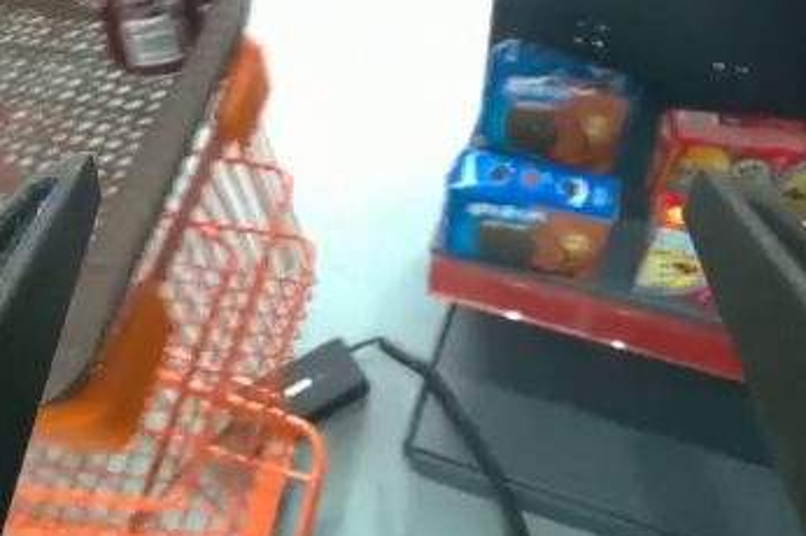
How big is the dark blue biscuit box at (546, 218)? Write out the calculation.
Real size: about 13.1 cm
Edges: (449, 198), (608, 231)
Apparent size = sqrt((608 - 449)^2 + (231 - 198)^2) = 162 px
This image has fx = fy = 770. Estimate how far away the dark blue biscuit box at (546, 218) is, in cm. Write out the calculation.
Distance = focal length * real size / apparent size = 770 * 13.1 / 162 = 62.3 cm
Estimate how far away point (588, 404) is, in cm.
101.6
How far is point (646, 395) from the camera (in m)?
1.018
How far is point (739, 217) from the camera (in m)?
0.115
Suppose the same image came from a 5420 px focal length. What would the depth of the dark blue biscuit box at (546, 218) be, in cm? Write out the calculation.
Distance = focal length * real size / apparent size = 5420 * 13.1 / 162 = 438.3 cm
